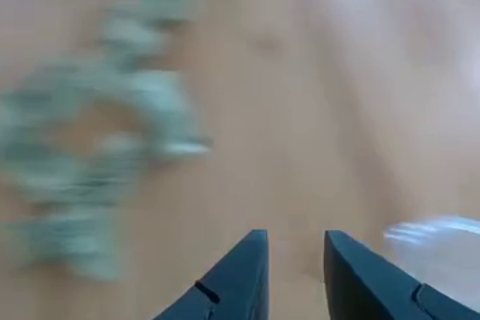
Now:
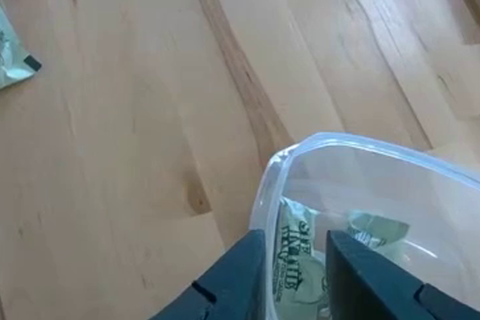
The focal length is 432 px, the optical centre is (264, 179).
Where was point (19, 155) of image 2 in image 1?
[184, 216]
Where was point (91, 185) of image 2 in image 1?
hidden
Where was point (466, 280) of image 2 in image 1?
out of view
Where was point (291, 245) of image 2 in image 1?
out of view
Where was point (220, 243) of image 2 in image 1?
hidden
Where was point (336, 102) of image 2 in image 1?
[461, 188]
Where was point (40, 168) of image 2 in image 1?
[199, 229]
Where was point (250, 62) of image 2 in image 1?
[379, 147]
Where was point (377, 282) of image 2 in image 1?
on the gripper
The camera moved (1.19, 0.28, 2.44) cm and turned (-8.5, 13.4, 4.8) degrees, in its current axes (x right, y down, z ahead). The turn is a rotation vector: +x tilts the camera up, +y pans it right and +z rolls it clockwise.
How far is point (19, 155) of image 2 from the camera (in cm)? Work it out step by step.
In image 1: (184, 216)
Lens distortion: small
With the camera's turn undone = (184, 216) rotated by (8.5, -13.4, -4.8) degrees = (74, 163)
Shift in x = 74 - 19 = 55 px
Pixels from centre = 74 - 264 = -190 px
Depth = (focal length * move right - pixels from centre * move ahead) / shift = (432 * 1.19 - (-190) * 2.44) / 55 = (514.08 - (-463.6)) / 55 = 977.68 / 55 = 17.8 cm
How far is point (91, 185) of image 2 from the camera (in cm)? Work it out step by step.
In image 1: hidden, so can't triangulate
Estimated depth: about 17.6 cm
